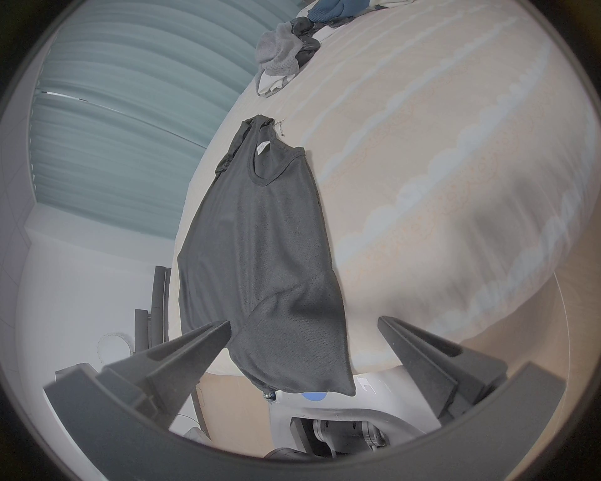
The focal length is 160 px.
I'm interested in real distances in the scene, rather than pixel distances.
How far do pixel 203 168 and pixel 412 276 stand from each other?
105.9 centimetres

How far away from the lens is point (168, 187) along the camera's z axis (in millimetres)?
1561

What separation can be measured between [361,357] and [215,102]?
5.814 ft

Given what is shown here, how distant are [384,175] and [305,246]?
8.3 cm

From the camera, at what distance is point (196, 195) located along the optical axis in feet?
2.279

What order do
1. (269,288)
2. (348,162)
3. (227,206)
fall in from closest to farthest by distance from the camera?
(348,162) → (269,288) → (227,206)

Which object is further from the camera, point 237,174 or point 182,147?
point 182,147

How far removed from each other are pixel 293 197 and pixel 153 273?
8.703 ft

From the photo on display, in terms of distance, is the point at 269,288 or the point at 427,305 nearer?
the point at 427,305

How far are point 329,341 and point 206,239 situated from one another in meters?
0.362

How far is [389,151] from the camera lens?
10.4 cm

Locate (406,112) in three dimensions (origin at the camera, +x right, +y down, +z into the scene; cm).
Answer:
(8.8, -10.6, 9.7)

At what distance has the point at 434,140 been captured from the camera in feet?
0.264

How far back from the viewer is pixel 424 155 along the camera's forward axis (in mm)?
85

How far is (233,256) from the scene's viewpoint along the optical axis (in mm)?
231

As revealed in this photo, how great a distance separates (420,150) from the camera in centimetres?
8.7

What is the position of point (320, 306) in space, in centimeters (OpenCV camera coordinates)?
(1.5, 4.8, 11.2)

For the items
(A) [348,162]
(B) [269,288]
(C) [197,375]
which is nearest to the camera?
(C) [197,375]

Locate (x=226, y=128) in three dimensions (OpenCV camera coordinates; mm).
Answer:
(-368, -560, 668)

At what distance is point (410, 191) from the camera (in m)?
0.090

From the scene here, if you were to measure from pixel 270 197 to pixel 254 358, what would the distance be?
0.186 meters

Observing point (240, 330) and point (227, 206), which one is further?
point (227, 206)

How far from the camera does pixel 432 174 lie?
81 mm
